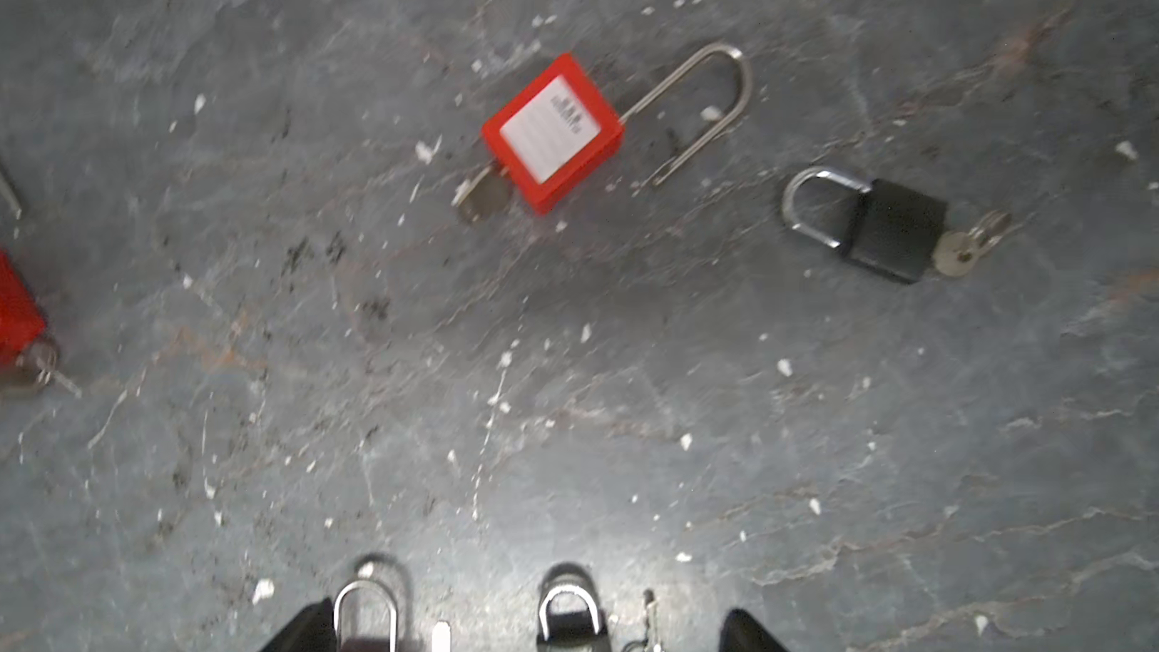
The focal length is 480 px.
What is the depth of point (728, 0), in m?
0.204
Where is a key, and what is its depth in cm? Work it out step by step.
Pixel: (964, 246)
Opposite edges: (937, 271), (998, 211)
Apparent size = √((998 - 937)² + (271 - 211)²) = 86 px
Real size ≈ 3.4 cm
Depth = focal length × real size / apparent size = 480 × 3.4 / 86 = 19.0 cm
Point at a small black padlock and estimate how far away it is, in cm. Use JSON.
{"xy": [574, 642], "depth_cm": 20.4}
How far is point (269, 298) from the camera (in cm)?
22.6
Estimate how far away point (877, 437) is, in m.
0.202
